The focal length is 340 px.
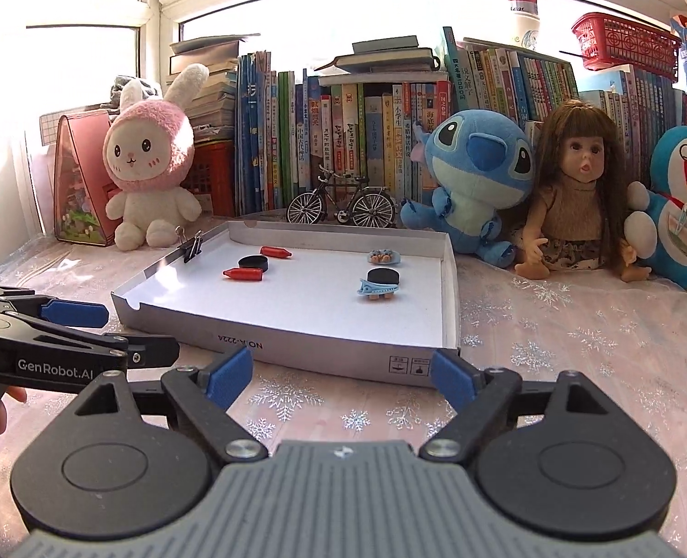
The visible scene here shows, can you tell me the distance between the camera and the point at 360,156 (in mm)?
538

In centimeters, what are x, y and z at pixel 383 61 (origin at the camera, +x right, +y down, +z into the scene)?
(6.0, -32.5, 43.6)

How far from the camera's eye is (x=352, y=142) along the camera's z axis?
1.725 ft

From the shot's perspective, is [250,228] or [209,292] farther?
[250,228]

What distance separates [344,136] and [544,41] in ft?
1.452

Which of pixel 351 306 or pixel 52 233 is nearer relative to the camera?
pixel 351 306

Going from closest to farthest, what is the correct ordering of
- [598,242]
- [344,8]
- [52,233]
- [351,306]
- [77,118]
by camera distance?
[351,306] < [598,242] < [77,118] < [52,233] < [344,8]

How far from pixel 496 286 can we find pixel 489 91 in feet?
1.117

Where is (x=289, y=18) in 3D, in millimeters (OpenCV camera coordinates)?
(-129, -612, 627)

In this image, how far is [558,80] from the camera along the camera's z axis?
0.410 meters

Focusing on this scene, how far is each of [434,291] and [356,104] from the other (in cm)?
34.1

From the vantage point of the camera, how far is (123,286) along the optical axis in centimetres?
28.4

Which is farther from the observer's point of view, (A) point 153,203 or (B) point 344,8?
(B) point 344,8

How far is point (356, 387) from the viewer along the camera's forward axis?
0.224m

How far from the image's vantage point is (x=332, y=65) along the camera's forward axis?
445 mm

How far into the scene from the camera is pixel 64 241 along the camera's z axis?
0.514 metres

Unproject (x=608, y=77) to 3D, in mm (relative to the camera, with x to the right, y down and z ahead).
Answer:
(443, -332, 364)

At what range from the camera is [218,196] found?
0.563m

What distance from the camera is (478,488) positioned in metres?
0.047

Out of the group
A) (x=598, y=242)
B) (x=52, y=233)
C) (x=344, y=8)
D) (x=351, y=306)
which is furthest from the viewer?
(x=344, y=8)

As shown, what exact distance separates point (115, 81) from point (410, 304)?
0.807 m

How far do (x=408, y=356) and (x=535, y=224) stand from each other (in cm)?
28.6

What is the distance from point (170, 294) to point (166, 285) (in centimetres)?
1.7
